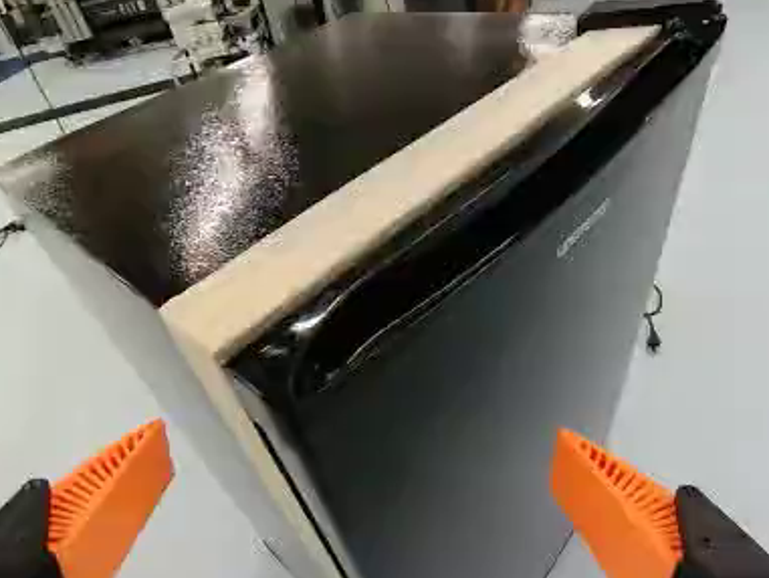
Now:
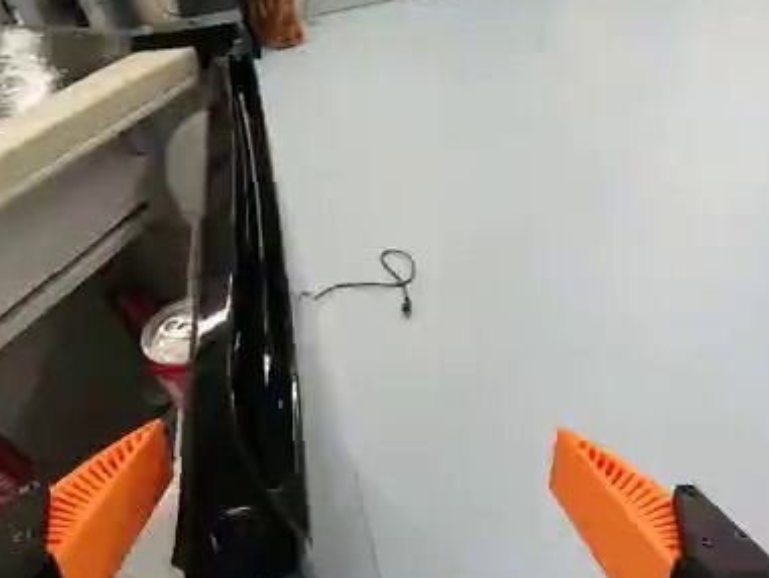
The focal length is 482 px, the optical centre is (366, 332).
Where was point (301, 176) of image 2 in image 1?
hidden
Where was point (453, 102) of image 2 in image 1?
[704, 121]
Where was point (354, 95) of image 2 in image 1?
hidden
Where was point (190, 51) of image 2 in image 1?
[660, 27]
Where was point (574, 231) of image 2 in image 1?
out of view
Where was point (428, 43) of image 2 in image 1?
hidden
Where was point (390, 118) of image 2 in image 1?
hidden
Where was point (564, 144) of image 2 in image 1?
out of view
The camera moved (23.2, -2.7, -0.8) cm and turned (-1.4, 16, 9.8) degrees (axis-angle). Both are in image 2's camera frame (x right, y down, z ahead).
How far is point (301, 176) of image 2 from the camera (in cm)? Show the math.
Same point in image 1: hidden, so can't triangulate
Estimated depth ≈ 189.0 cm
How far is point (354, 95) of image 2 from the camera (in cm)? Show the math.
Same point in image 1: hidden, so can't triangulate
Estimated depth ≈ 239.0 cm
